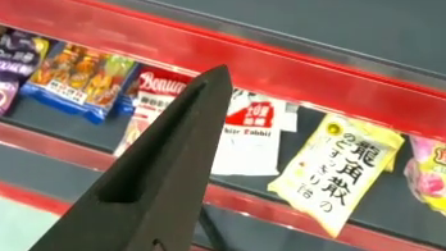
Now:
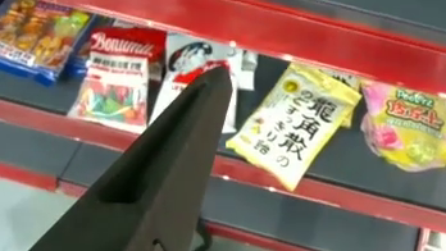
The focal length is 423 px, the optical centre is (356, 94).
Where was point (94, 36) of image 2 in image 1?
[142, 76]
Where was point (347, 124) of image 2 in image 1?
[390, 169]
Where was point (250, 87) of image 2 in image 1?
[293, 129]
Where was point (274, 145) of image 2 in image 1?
[318, 189]
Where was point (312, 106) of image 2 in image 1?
[355, 150]
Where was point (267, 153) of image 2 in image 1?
[310, 197]
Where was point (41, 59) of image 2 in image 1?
[92, 97]
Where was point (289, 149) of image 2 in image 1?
[332, 193]
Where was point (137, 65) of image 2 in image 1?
hidden
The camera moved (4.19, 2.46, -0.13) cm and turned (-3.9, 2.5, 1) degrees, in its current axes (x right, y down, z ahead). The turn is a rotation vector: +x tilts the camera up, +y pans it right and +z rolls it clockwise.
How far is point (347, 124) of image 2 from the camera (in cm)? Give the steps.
Same point in image 1: (390, 169)
Lens distortion: small
With the camera's turn undone = (390, 169) rotated by (3.9, -2.5, -1) degrees = (372, 139)
Disparity in x = 372 - 347 = 25 px
Pixels from centre = 372 - 356 = 16 px
Depth = (focal length * move right - pixels from centre * move ahead) / disparity = (423 * 4.19 - 16 * (-0.13)) / 25 = (1772.37 - (-2.08)) / 25 = 1774.45 / 25 = 71.0 cm
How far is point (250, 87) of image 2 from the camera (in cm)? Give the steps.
Same point in image 1: (293, 129)
Lens distortion: small
With the camera's turn undone = (293, 129) rotated by (3.9, -2.5, -1) degrees = (275, 102)
Disparity in x = 275 - 250 = 25 px
Pixels from centre = 275 - 356 = -81 px
Depth = (focal length * move right - pixels from centre * move ahead) / disparity = (423 * 4.19 - (-81) * (-0.13)) / 25 = (1772.37 - 10.53) / 25 = 1761.84 / 25 = 70.5 cm
